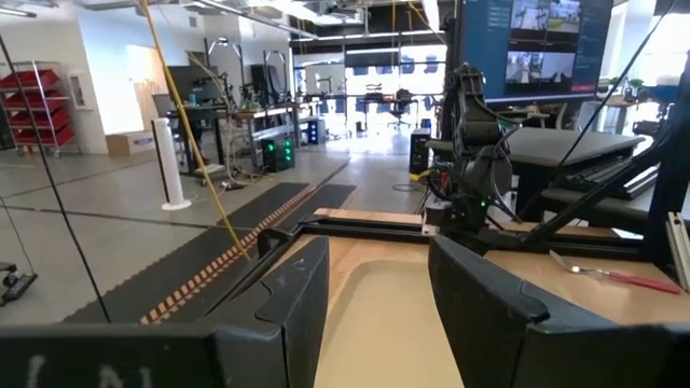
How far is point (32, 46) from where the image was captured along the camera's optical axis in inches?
215.75

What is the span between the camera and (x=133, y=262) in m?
2.527

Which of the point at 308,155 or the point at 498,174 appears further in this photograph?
the point at 308,155

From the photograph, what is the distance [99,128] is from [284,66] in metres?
3.230

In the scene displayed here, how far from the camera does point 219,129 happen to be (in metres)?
4.921

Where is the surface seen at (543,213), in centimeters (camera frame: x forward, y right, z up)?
(90.3, 51.1, -4.2)

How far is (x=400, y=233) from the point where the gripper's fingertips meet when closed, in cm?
70.0

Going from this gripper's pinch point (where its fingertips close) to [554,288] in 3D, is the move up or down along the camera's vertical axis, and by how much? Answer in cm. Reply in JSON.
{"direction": "down", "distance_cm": 13.5}

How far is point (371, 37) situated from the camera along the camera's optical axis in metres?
5.720

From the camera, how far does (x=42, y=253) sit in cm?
271.3

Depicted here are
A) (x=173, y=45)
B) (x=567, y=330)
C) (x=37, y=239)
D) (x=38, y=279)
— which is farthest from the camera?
(x=173, y=45)

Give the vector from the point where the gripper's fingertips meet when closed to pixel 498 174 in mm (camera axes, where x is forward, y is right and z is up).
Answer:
(439, 228, 56)

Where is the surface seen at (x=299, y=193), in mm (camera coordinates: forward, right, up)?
(4070, -566, 49)

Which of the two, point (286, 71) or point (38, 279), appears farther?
point (286, 71)

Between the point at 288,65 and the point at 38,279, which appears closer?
the point at 38,279

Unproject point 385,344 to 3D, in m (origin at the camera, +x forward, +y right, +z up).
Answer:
(0.473, 0.051, -0.200)

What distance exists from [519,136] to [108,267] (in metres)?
2.723

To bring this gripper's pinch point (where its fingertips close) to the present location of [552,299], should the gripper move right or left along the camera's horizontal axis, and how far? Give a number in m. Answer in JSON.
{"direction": "right", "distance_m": 0.029}

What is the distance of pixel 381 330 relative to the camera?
50.0 centimetres

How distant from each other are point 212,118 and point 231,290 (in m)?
4.567

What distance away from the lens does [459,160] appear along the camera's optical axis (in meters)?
0.599

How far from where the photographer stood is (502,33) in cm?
101.4

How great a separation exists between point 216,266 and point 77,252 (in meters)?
1.249

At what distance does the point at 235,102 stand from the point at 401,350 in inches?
196.17

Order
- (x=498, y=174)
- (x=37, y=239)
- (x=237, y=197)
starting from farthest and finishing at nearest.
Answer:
(x=237, y=197)
(x=37, y=239)
(x=498, y=174)

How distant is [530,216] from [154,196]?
4114 millimetres

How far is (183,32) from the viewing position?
539.9 centimetres
